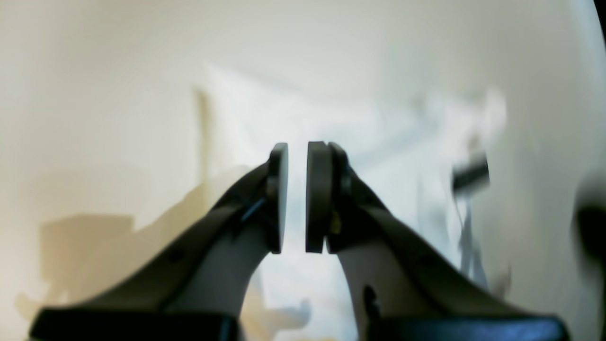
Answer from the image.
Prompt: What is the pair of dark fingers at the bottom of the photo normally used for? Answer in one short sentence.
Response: They are used to grip and hold things.

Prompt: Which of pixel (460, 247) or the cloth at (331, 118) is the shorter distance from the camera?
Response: The cloth at (331, 118).

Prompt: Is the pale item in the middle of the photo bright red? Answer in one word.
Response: No

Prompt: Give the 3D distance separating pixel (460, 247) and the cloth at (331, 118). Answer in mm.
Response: ~193 millimeters.

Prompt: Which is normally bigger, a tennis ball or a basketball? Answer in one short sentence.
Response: A basketball is normally bigger than a tennis ball.

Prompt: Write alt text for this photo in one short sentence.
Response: A blurry view past two dark gripper fingers towards a white, fabric-like item on a pale surface.

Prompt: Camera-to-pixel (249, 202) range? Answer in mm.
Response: ~85 millimeters.

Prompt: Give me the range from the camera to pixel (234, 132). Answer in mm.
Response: ~202 millimeters.

